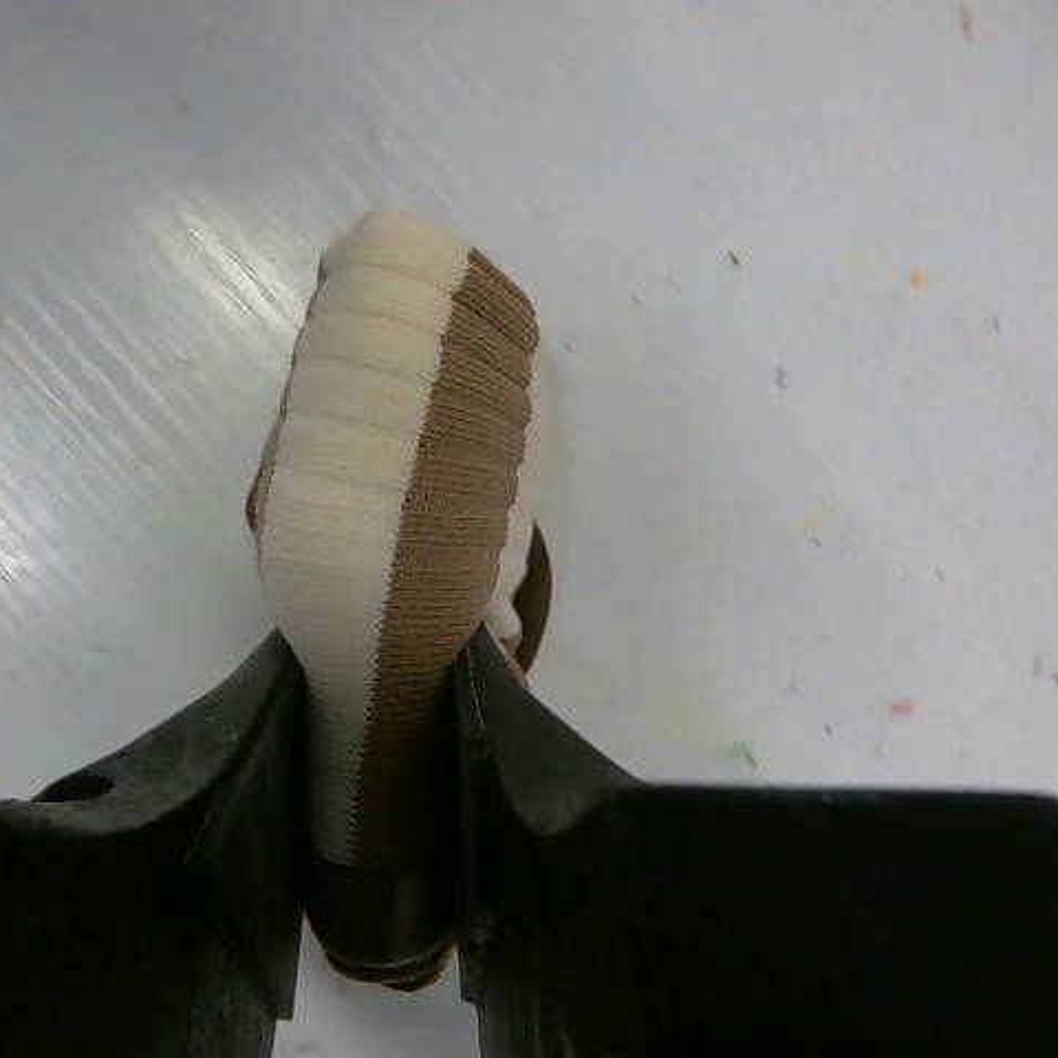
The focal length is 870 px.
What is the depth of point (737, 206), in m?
0.18
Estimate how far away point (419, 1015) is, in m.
0.17
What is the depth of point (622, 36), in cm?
17.0
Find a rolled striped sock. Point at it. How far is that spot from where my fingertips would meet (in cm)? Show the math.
Where the fingertips would meet: pixel (386, 632), depth ≈ 14.9 cm
Rolled striped sock: pixel (389, 441), depth ≈ 10.6 cm
Forward = object depth - fingertip depth = 10.6 - 14.9 = -4.3 cm
Right of the fingertips ≈ 0.2 cm
Down from the fingertips ≈ -2.9 cm
Total distance = sqrt(forward^2 + right^2 + down^2) = sqrt((-4.3)^2 + 0.2^2 + (-2.9)^2) = 5.2 cm
